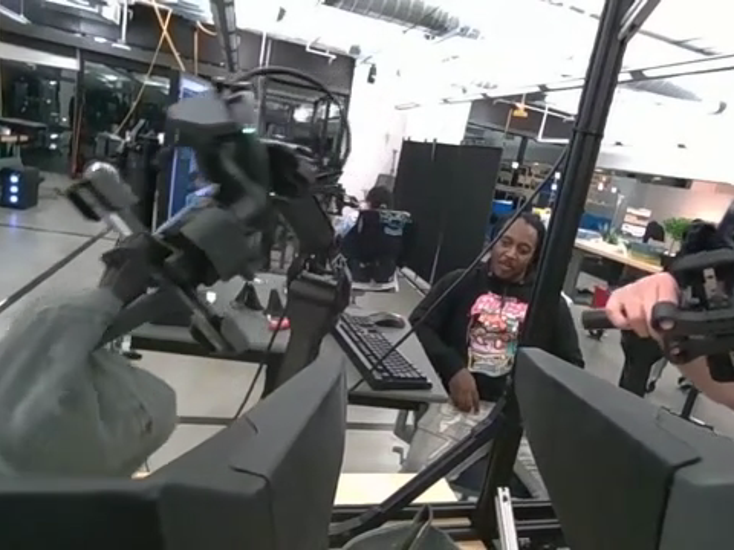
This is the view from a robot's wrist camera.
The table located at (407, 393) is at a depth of 46.9 inches.
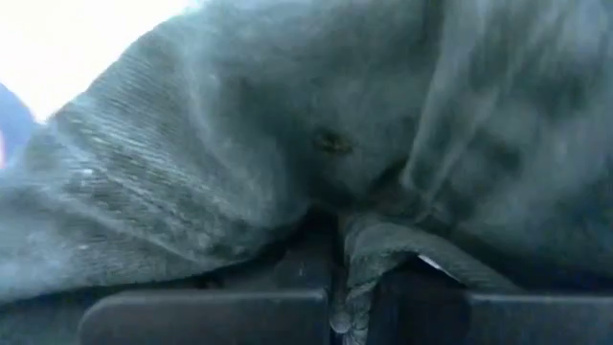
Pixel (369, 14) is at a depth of 3.3 inches.
